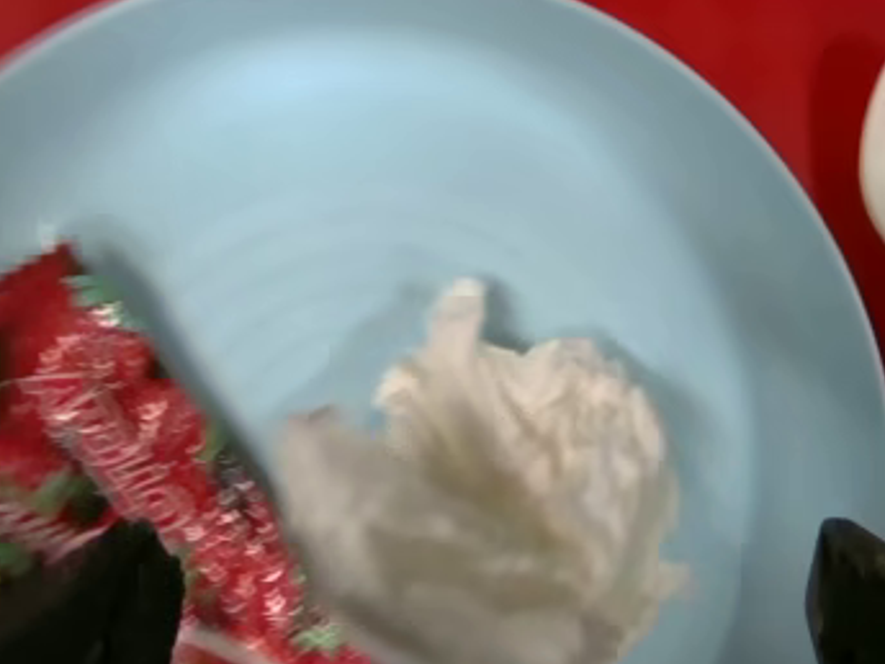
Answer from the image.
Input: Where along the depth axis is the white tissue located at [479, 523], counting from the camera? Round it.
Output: 15 centimeters
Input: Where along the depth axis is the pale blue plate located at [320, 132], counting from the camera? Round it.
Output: 15 centimeters
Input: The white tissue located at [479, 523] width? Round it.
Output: 7 centimeters
